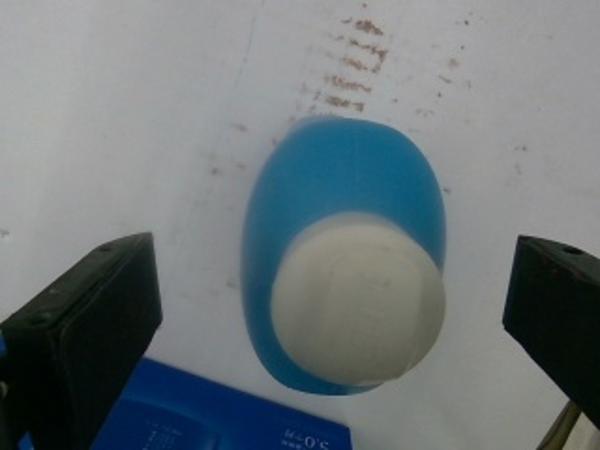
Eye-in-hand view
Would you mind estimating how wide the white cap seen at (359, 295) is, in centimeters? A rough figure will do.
around 3 cm
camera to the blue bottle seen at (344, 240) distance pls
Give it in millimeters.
around 72 mm
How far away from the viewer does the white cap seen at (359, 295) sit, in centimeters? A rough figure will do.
around 7 cm
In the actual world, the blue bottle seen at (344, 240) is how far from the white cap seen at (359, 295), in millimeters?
around 10 mm
